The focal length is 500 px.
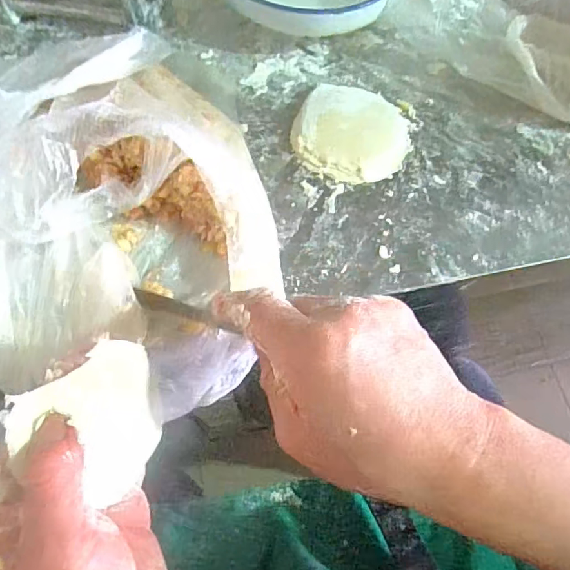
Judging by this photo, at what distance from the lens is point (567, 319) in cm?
92.7

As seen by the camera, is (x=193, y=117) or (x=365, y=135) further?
(x=365, y=135)

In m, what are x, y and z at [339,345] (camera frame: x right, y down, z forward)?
(0.023, 0.026, 0.208)

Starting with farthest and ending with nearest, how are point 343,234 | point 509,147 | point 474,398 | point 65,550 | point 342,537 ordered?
point 342,537
point 509,147
point 343,234
point 474,398
point 65,550

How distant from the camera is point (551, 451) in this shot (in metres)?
0.221

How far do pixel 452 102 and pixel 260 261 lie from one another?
0.217m

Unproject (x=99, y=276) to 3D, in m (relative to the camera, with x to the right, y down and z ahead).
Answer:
(-0.109, -0.005, 0.291)

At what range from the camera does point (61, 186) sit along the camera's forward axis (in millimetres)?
262

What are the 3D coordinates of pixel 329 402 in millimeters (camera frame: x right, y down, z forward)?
(19, 50, 208)

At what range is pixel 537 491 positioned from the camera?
209mm

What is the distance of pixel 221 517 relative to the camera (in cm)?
49.8

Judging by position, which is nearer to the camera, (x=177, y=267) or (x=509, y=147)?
(x=177, y=267)

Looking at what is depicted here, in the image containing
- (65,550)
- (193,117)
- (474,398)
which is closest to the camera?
(65,550)

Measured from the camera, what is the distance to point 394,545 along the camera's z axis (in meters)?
0.428

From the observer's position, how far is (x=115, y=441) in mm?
248

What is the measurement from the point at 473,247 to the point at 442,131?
10.4cm

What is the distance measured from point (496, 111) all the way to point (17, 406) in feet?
1.277

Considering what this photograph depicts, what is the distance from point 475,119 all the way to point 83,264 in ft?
1.016

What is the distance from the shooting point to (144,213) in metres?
0.343

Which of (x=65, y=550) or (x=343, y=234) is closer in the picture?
(x=65, y=550)

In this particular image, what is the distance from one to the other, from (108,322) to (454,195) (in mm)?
250

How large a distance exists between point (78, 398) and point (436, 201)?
10.40 inches

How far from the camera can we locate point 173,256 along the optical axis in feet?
1.089
